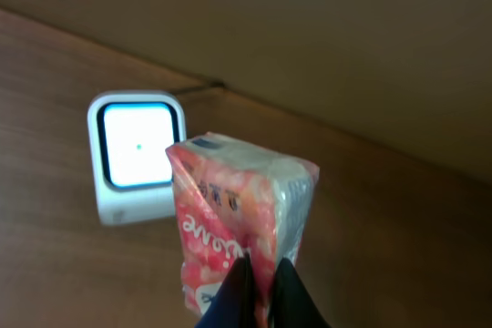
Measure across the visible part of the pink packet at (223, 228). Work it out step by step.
Actual size ≈ 4.5 cm
Endpoints: (175, 215), (298, 248)
Size in the image = √((298 - 175)² + (248 - 215)²) = 127 px
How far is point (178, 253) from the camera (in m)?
0.341
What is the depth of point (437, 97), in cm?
38.3
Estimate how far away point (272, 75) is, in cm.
39.0
